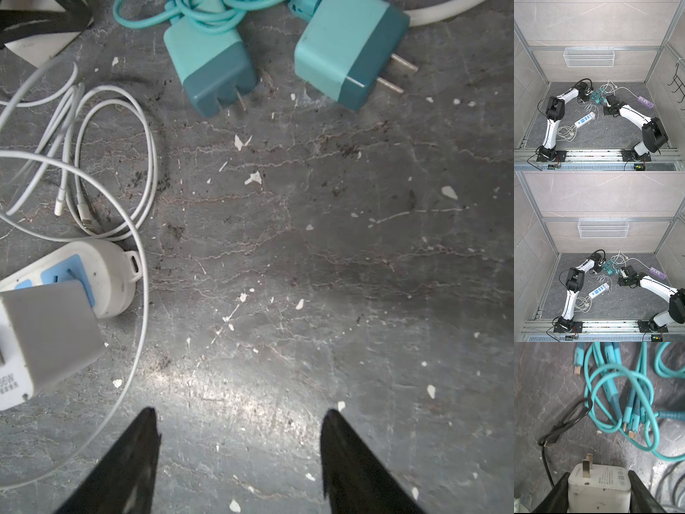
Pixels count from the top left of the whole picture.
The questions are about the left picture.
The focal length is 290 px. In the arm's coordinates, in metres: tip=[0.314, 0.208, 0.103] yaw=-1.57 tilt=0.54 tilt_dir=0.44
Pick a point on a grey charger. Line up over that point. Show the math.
Grey charger: at (38, 338)
Spot straight below the gripper: (273, 343)
Error right in the picture ~ -0.108 m
Error up in the picture ~ 0.013 m
Picture right, in the arm's axes = (cos(yaw), sin(yaw)) = (cos(-1.57), sin(-1.57)) = (0.001, -1.000)
Picture up, in the arm's axes = (-sin(yaw), cos(yaw)) = (1.000, 0.001)
Move = error right * picture right + error up * picture up = -0.108 * (0.001, -1.000) + 0.013 * (1.000, 0.001) = (0.013, 0.108) m
Target = tip + move = (0.314, 0.208) + (0.013, 0.108) = (0.327, 0.316) m
Distance to move = sqrt(0.013**2 + 0.108**2) = 0.109 m
Already lined up (within 0.02 m)? 0.109 >= 0.02, so no
